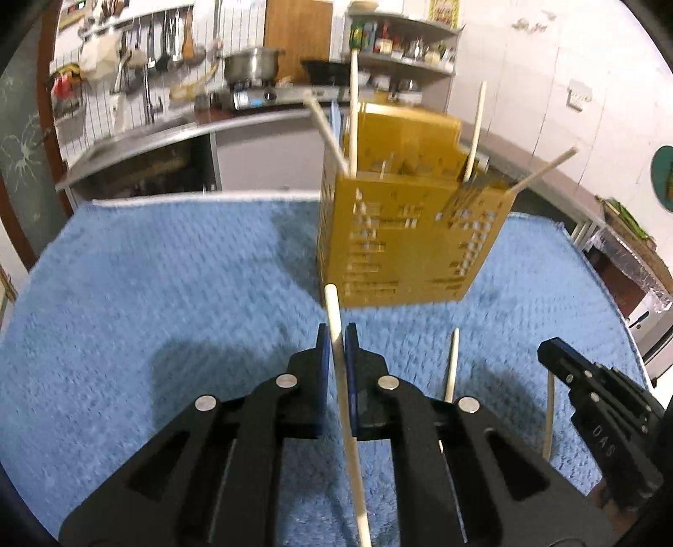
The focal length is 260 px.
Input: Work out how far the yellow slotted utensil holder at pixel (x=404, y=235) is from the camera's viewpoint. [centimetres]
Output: Its depth is about 18.4 cm.
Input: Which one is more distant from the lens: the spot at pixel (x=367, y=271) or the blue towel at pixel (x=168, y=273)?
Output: Probably the blue towel at pixel (x=168, y=273).
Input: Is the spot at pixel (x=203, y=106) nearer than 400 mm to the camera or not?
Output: Nope.
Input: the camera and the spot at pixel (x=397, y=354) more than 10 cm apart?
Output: Yep.
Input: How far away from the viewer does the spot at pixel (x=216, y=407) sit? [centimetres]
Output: About 6.4 cm.
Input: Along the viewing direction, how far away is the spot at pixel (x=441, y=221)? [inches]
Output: 7.1 in.
